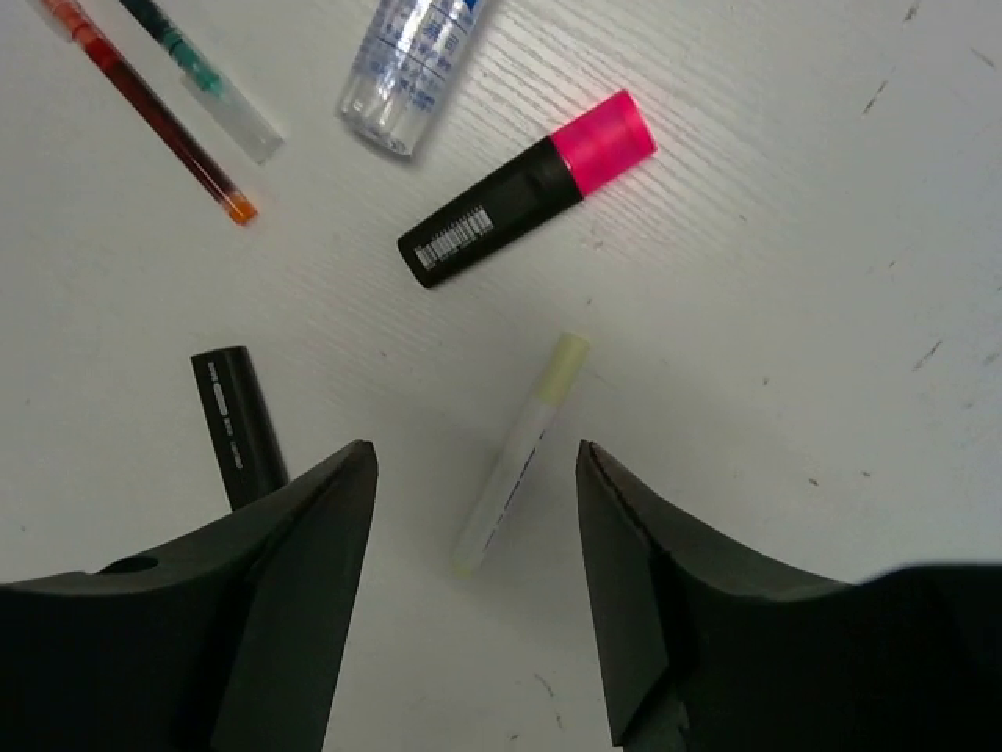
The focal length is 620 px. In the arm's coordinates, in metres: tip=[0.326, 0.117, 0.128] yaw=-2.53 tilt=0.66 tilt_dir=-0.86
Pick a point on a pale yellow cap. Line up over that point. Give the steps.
Pale yellow cap: pixel (555, 384)
Where the gripper would land: (510, 360)
Offset right in the image ~ 0.020 m
Offset up in the image ~ -0.010 m
Image right, in the arm's axes = (cos(yaw), sin(yaw)) = (cos(-2.53), sin(-2.53)) = (-0.819, -0.574)
Image up, in the arm's axes = (-sin(yaw), cos(yaw)) = (0.574, -0.819)
Move = offset right * image right + offset up * image up = 0.020 * (-0.819, -0.574) + (-0.010) * (0.574, -0.819) = (-0.022, -0.003) m
Goal = tip + move = (0.326, 0.117) + (-0.022, -0.003) = (0.304, 0.114) m
Length of the move = sqrt((-0.022)**2 + (-0.003)**2) = 0.022 m
Lined up already (within 0.02 m)? 0.022 >= 0.02, so no
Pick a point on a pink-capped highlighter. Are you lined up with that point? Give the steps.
Pink-capped highlighter: pixel (606, 141)
Where the gripper would land: (510, 360)
Offset right in the image ~ 0.037 m
Offset up in the image ~ 0.086 m
Image right, in the arm's axes = (cos(yaw), sin(yaw)) = (cos(-2.53), sin(-2.53)) = (-0.819, -0.574)
Image up, in the arm's axes = (-sin(yaw), cos(yaw)) = (0.574, -0.819)
Move = offset right * image right + offset up * image up = 0.037 * (-0.819, -0.574) + 0.086 * (0.574, -0.819) = (0.019, -0.092) m
Goal = tip + move = (0.326, 0.117) + (0.019, -0.092) = (0.345, 0.025) m
Length of the move = sqrt(0.019**2 + (-0.092)**2) = 0.094 m
Lined up (within 0.02 m)? 0.094 >= 0.02, so no
